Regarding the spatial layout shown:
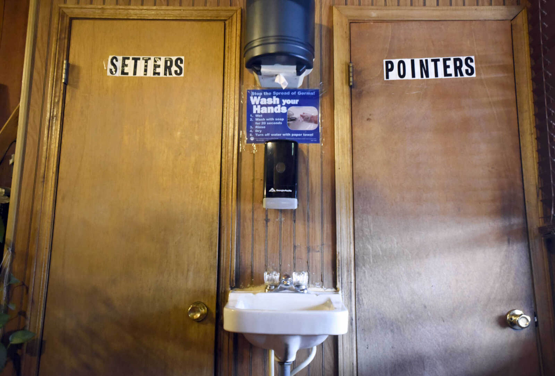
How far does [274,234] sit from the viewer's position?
1.96m

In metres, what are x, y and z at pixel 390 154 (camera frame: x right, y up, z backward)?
(0.53, 0.16, -2.00)

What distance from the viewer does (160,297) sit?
191 centimetres

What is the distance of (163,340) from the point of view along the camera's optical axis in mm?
1878

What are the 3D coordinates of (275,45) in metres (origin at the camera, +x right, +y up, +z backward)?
(-0.01, 0.59, -1.78)

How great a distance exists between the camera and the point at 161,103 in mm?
2047

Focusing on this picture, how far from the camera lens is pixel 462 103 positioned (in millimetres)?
2041

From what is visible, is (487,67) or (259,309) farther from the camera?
(487,67)

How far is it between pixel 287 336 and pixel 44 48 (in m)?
1.77

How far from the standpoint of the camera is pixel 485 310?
6.19 feet

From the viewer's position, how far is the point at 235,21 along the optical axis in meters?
2.09

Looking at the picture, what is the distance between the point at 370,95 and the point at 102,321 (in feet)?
5.24

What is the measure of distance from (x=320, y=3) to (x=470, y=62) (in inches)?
30.7

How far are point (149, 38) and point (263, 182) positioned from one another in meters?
0.90

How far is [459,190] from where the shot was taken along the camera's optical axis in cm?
198

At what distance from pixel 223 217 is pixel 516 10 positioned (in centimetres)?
172

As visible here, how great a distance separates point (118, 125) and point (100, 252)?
0.60 meters

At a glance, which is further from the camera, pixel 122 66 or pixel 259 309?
pixel 122 66

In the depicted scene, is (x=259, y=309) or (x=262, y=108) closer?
(x=259, y=309)

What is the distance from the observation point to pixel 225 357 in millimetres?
1869

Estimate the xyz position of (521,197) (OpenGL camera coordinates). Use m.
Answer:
(1.11, -0.04, -1.97)
